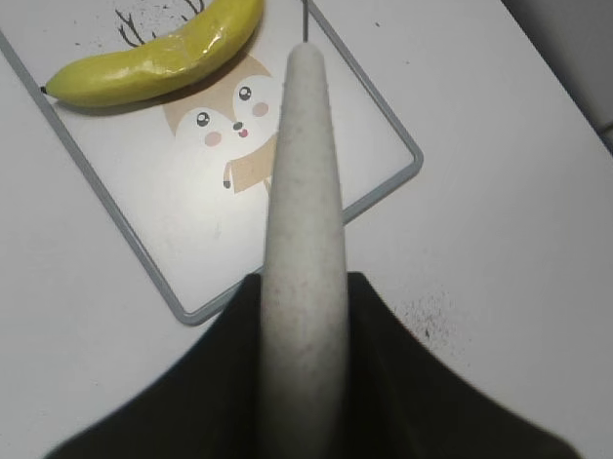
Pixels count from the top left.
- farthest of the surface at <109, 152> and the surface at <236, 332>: the surface at <109, 152>
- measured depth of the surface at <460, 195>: 0.375 m
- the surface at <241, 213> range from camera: 0.357 m
